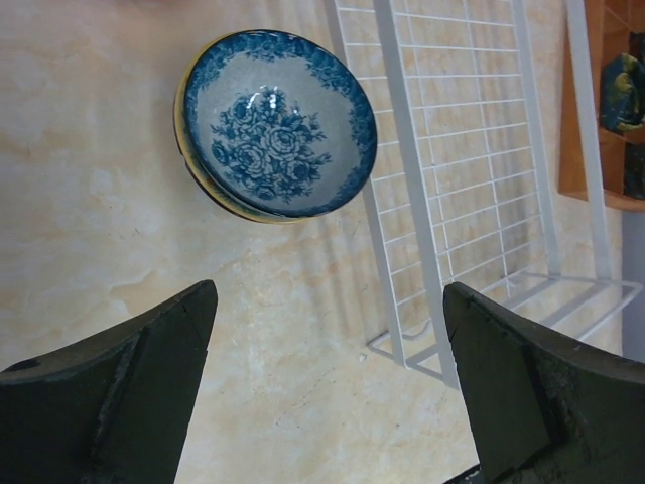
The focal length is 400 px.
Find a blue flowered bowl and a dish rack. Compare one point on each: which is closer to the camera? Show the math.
Blue flowered bowl: at (280, 125), depth: about 27.5 cm
Dish rack: at (458, 192), depth: about 44.4 cm
Compare the depths: 27.5 < 44.4
Closer to the camera: blue flowered bowl
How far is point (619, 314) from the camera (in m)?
0.69
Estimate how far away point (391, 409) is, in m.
0.39
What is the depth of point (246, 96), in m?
0.26
